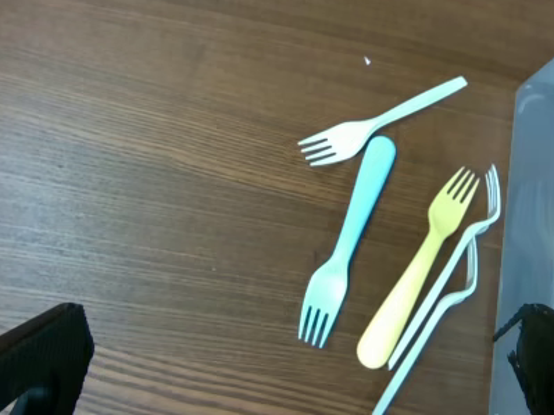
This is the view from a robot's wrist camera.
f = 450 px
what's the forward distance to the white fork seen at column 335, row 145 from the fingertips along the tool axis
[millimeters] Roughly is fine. 240
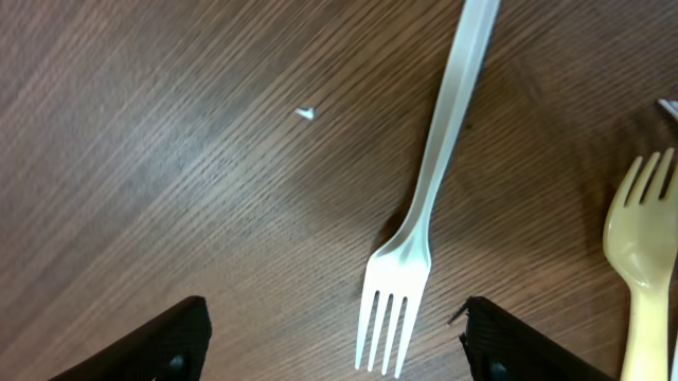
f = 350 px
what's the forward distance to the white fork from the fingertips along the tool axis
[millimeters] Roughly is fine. 48
